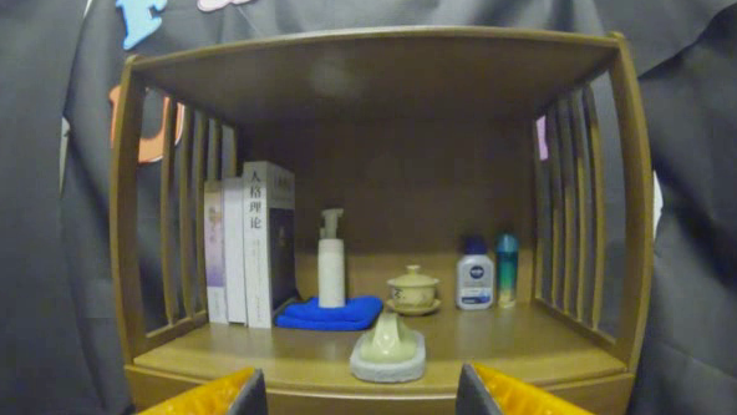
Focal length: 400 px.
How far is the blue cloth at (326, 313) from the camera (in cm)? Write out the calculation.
Physical size: about 14.8 cm
Opposite edges: (279, 313), (379, 313)
Size in pixels = 379 - 279 = 100 px
Distance = focal length * physical size / size in pixels = 400 * 14.8 / 100 = 59.2 cm
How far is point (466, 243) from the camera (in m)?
0.684
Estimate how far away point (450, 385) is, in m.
0.346
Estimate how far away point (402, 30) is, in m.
0.368
